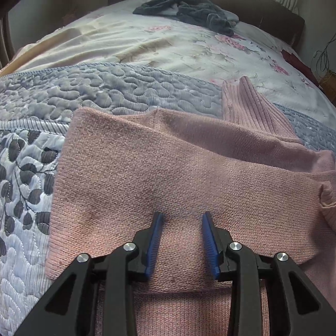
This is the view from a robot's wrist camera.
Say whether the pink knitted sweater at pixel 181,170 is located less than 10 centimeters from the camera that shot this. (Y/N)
N

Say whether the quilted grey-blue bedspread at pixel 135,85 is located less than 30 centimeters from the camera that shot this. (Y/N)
Y

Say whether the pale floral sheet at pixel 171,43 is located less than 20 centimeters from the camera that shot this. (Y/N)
N

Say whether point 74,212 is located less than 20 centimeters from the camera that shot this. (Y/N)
Y

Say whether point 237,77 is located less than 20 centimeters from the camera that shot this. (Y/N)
N

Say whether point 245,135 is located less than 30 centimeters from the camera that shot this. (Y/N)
Y

